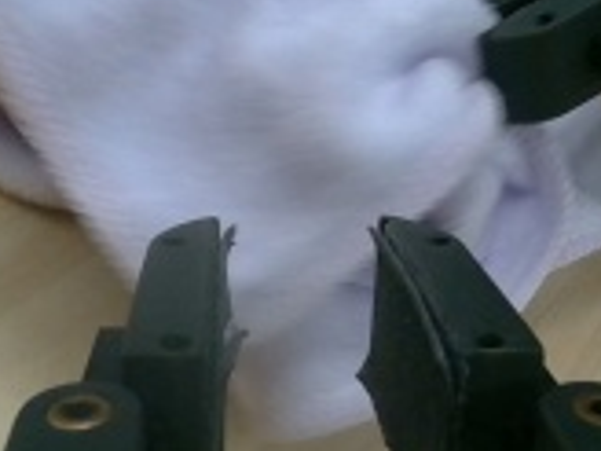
As seen in the photo, which lies farther from the camera: the surface at [580, 302] or the surface at [456, 27]?

the surface at [580, 302]

As seen in the photo, which lies farther from the camera: the surface at [390, 265] or the surface at [86, 185]?

the surface at [86, 185]

As seen in the photo, which lies farther from the camera: the surface at [536, 240] or the surface at [503, 34]?

the surface at [536, 240]

camera to the surface at [525, 27] distance pls

0.151 metres

